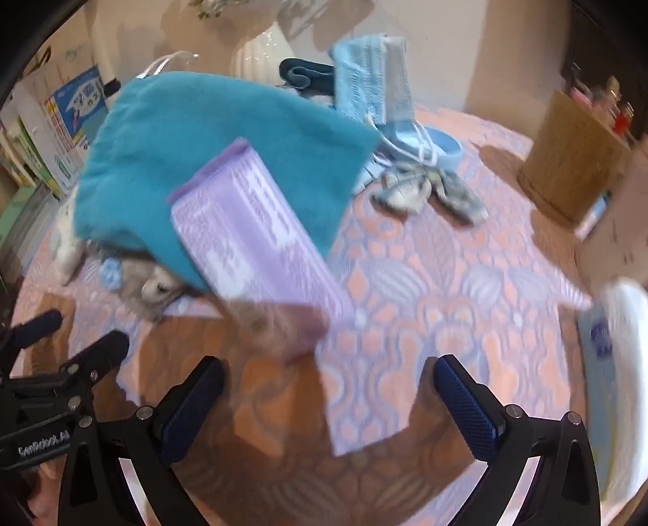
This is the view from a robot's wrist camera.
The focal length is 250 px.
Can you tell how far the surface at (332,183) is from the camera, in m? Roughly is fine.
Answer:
0.09 m
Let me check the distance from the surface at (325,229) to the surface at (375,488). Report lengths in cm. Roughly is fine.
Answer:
11 cm
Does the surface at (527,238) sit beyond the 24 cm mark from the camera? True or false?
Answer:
false
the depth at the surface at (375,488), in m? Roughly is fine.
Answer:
0.08 m
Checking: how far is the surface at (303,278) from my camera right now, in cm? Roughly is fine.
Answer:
9 cm
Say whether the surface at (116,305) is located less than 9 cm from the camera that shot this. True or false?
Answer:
false
